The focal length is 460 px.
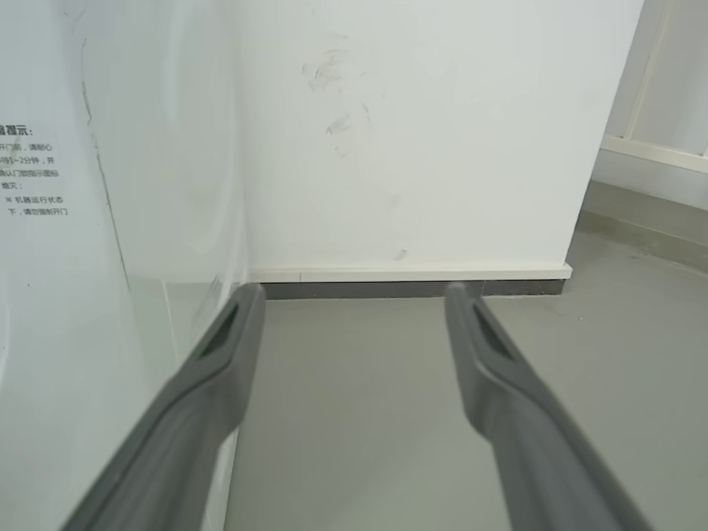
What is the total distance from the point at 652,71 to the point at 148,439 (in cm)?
160.4

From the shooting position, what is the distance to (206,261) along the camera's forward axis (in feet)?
1.60

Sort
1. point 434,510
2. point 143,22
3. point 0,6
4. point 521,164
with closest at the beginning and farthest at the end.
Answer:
point 0,6 < point 143,22 < point 434,510 < point 521,164

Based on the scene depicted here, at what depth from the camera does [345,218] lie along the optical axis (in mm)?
933

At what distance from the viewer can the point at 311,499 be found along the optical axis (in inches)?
24.15

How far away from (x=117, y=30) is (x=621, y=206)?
1483 mm

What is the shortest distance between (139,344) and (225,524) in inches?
16.08

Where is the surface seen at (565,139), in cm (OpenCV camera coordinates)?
(40.7, -24.3, 89.0)

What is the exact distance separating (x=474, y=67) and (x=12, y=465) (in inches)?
32.85

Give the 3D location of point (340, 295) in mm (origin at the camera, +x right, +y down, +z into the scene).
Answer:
(-32, 65, 1020)

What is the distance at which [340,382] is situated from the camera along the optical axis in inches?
31.76

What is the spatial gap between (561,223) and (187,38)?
0.83 metres

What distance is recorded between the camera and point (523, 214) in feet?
3.15

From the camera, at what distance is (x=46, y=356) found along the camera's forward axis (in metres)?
0.28

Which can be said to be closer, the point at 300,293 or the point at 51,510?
the point at 51,510

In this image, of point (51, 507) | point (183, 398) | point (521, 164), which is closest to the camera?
point (183, 398)

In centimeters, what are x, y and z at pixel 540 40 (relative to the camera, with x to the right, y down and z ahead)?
(32.3, -39.0, 80.0)

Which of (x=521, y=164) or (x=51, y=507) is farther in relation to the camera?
(x=521, y=164)

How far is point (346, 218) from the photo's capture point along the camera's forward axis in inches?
36.74

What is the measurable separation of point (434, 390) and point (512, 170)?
45.4 centimetres

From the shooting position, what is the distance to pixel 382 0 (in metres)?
0.75

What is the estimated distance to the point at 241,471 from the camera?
64.7 centimetres

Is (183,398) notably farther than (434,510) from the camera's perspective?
No
